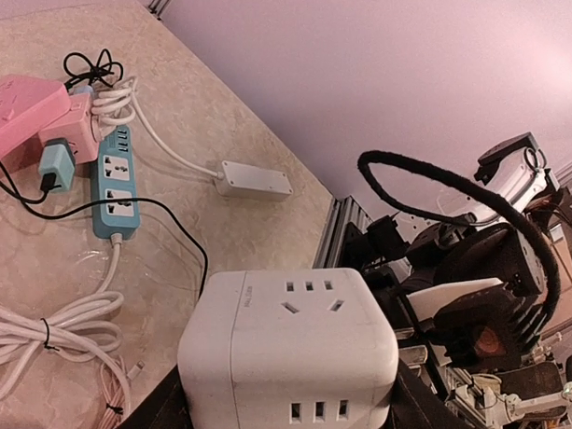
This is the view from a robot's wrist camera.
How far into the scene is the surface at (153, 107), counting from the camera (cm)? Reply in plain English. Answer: Around 50.5cm.
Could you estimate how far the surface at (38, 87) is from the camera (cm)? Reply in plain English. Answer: Roughly 26.7cm.
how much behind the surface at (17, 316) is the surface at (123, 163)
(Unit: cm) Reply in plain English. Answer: Roughly 17.7cm.
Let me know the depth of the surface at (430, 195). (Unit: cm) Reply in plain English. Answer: About 79.5cm.
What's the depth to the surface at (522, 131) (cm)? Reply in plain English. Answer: It's about 64.6cm away.
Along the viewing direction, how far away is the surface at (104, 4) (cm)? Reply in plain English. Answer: It's roughly 54.3cm from the lens.
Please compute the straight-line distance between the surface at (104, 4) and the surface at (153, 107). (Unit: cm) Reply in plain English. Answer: Around 33.2cm, point to point.
